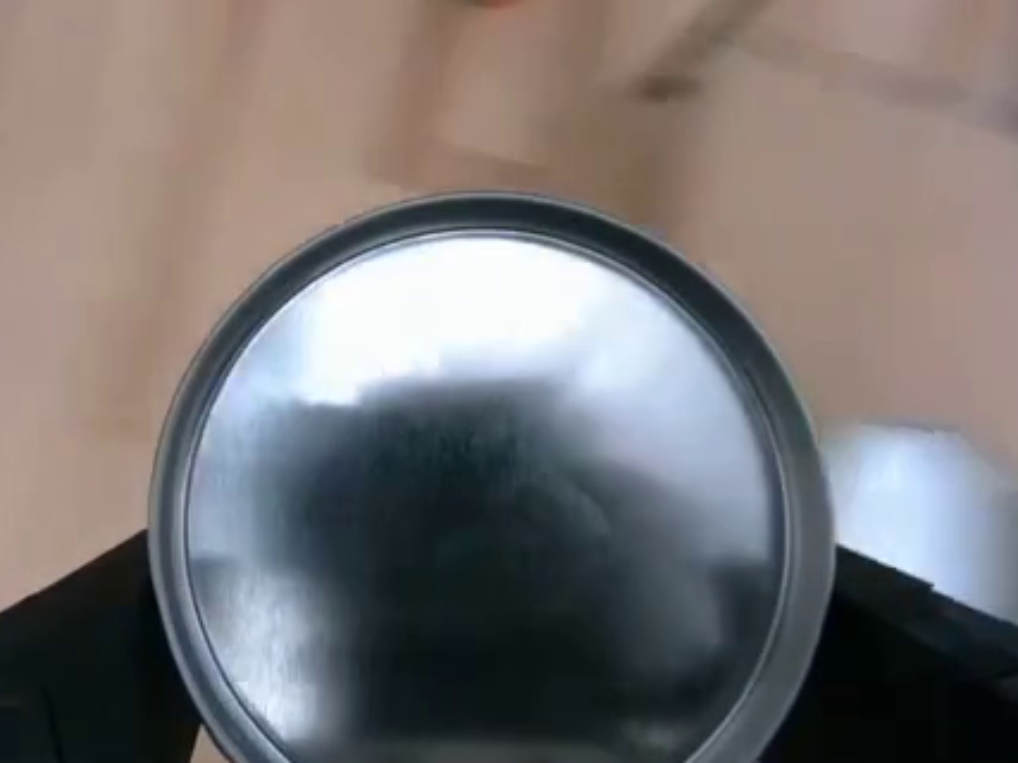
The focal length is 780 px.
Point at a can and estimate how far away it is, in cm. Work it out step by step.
Location: (487, 504)
Edge pixels: (151, 504), (826, 504)
Size in pixels = 826 − 151 = 675 px
True size ≈ 7.1 cm
Distance = focal length × true size ÷ size in pixels = 780 × 7.1 ÷ 675 = 8.2 cm
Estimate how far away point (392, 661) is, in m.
0.08
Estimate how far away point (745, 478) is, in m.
0.08
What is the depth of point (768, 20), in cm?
36.8
